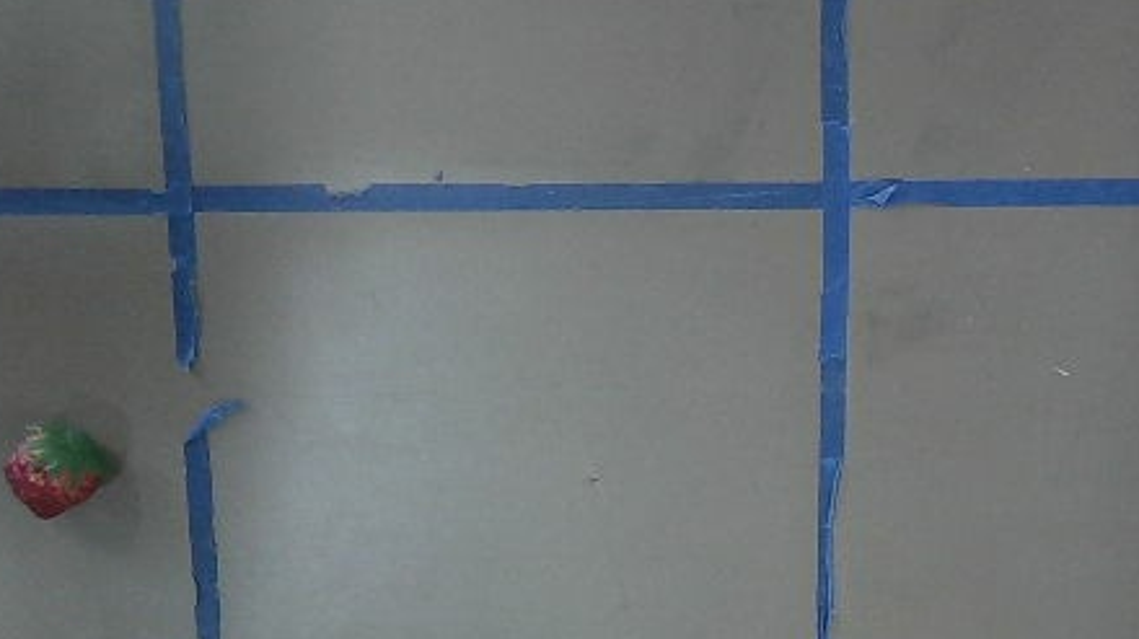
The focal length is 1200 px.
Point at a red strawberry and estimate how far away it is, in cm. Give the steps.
Pixel: (55, 469)
Edges: (26, 502), (86, 435)
Size in the image = √((86 − 26)² + (502 − 435)²) = 90 px
Physical size ≈ 3.1 cm
Depth = focal length × physical size ÷ size in the image = 1200 × 3.1 ÷ 90 = 41.3 cm
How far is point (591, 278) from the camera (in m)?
0.453
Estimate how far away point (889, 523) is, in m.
0.473
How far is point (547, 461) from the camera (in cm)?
46.5
